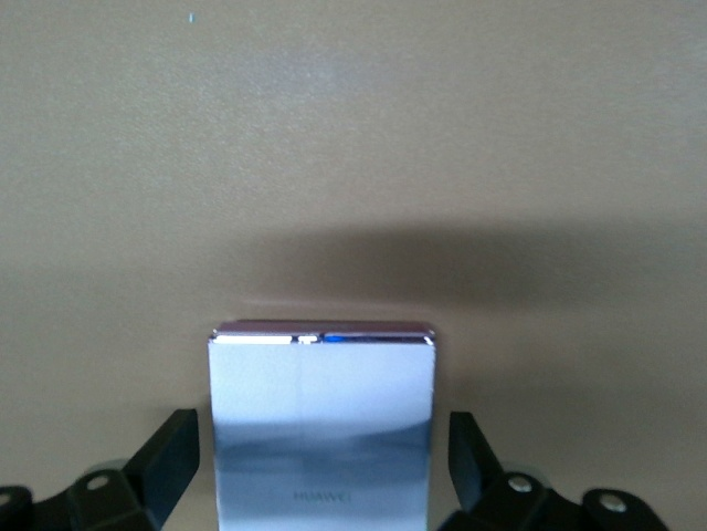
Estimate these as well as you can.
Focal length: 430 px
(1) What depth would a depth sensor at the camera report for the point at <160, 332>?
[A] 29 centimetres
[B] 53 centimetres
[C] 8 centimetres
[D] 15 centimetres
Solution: [D] 15 centimetres
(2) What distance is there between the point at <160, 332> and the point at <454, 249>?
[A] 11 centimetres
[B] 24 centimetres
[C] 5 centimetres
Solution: [A] 11 centimetres
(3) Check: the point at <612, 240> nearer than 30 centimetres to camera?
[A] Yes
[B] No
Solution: [A] Yes
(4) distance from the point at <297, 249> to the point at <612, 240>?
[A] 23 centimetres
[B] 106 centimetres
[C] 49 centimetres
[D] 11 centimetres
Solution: [D] 11 centimetres
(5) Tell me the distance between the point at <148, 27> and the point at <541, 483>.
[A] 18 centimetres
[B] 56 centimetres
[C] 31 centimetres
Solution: [A] 18 centimetres
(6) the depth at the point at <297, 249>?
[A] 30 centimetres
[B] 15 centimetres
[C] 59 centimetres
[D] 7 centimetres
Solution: [B] 15 centimetres
